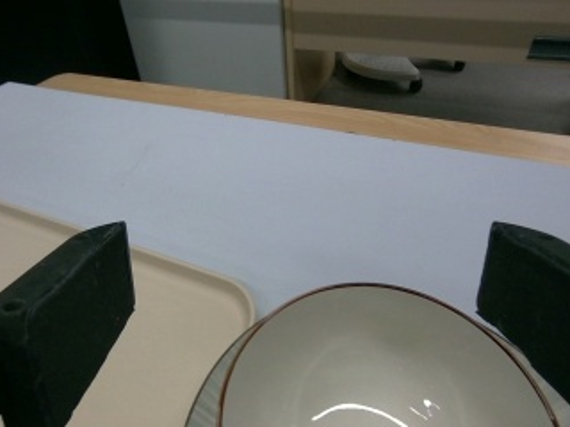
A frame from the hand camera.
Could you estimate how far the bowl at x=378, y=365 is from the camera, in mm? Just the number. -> 194
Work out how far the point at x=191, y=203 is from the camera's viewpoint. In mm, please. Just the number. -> 340
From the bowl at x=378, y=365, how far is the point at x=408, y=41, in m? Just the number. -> 1.308
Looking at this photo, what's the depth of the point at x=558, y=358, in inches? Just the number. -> 3.0
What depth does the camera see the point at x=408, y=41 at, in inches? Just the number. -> 50.3
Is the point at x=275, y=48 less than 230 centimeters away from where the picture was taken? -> yes
